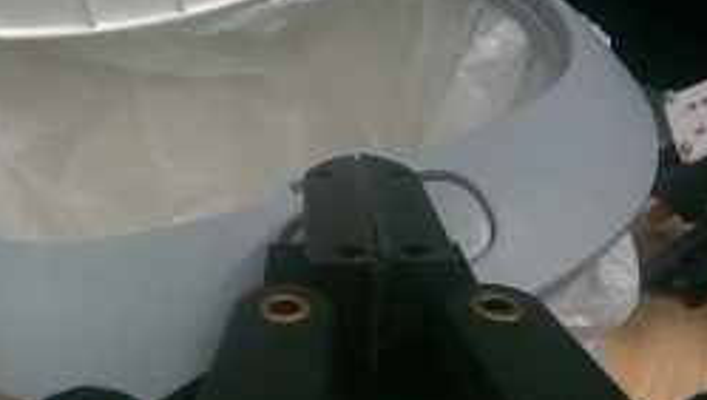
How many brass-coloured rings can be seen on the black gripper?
There are two brass-coloured rings.
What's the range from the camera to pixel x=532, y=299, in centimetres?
Approximately 7.6 centimeters.
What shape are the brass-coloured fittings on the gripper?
They are round rings with a hole in the middle.
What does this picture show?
A black robot gripper with its fingers closed is in front of a grey bin lined with a pale plastic bag, with part of a wooden surface visible at the lower right.
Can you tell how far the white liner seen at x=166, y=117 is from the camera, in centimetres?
Approximately 27.9 centimeters.
